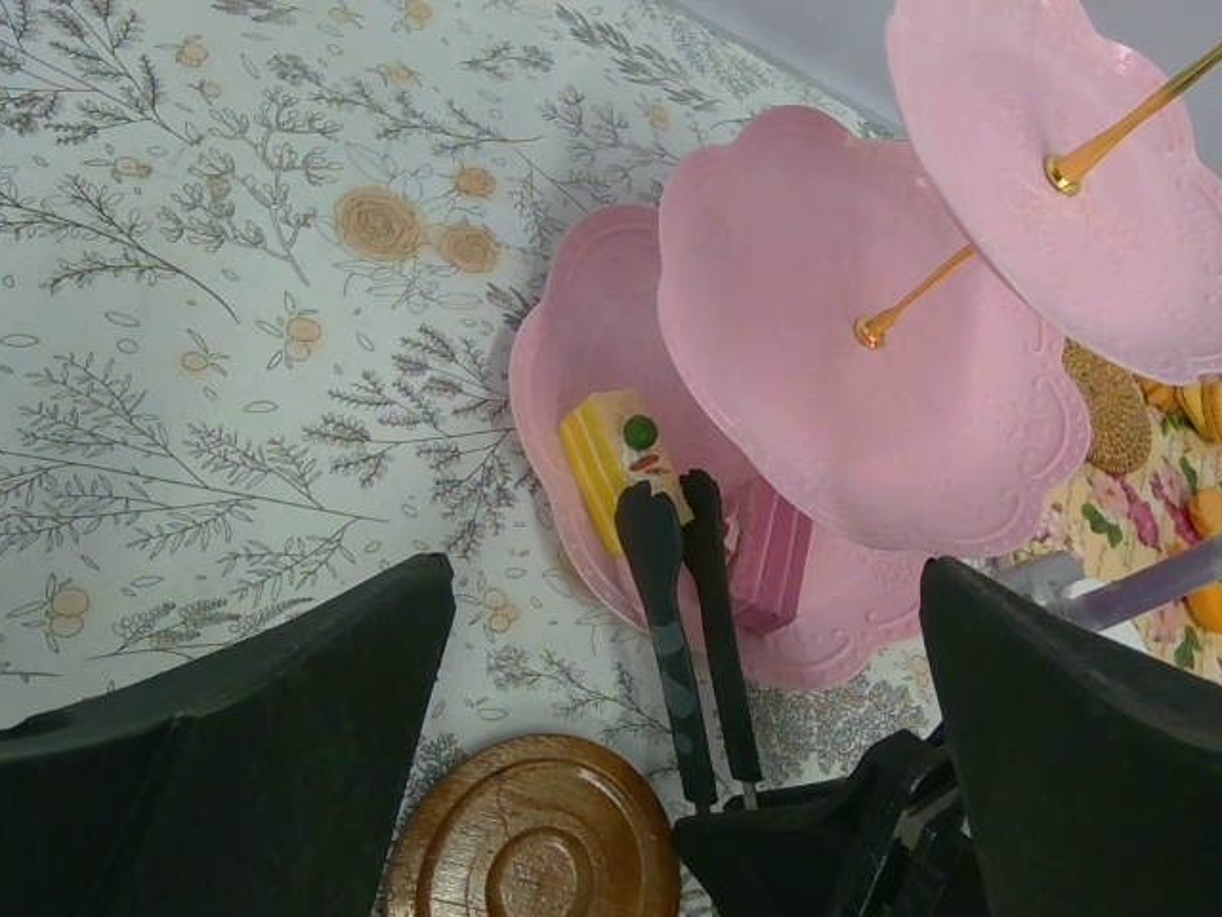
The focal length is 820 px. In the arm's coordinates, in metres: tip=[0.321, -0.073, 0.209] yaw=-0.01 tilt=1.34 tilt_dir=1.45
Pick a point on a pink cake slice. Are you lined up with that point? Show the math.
Pink cake slice: pixel (776, 530)
Going straight down, the gripper lands at: (456, 716)
Gap right in the image ≈ 0.126 m
Gap up in the image ≈ 0.086 m
Image right, in the arm's axes = (cos(yaw), sin(yaw)) = (cos(-0.01), sin(-0.01)) = (1.000, -0.010)
Image up, in the arm's axes = (-sin(yaw), cos(yaw)) = (0.010, 1.000)
Move = gap right * image right + gap up * image up = 0.126 * (1.000, -0.010) + 0.086 * (0.010, 1.000) = (0.127, 0.085) m
New position = tip + move = (0.321, -0.073) + (0.127, 0.085) = (0.448, 0.012) m
Length of the move = sqrt(0.127^2 + 0.085^2) = 0.153 m
Lined up (within 0.02 m)? 0.153 >= 0.02, so no
